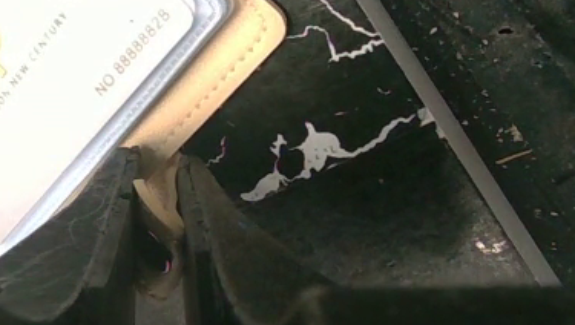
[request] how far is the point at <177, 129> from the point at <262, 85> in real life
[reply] 21 mm
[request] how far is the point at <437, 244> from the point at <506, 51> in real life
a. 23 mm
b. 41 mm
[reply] b
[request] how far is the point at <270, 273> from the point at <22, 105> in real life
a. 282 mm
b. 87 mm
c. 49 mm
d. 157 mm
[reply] b
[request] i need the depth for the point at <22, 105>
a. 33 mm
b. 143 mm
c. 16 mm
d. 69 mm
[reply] b
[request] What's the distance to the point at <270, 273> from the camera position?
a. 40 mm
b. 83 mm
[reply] b
